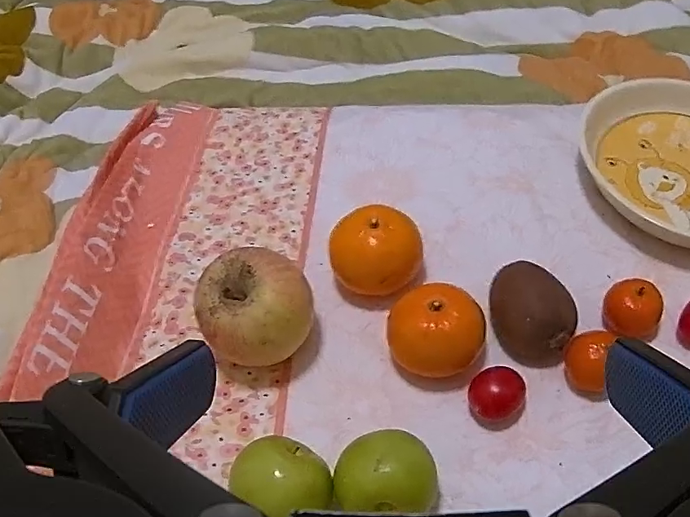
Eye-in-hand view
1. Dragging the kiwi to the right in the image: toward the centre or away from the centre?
away from the centre
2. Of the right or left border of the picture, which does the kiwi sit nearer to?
right
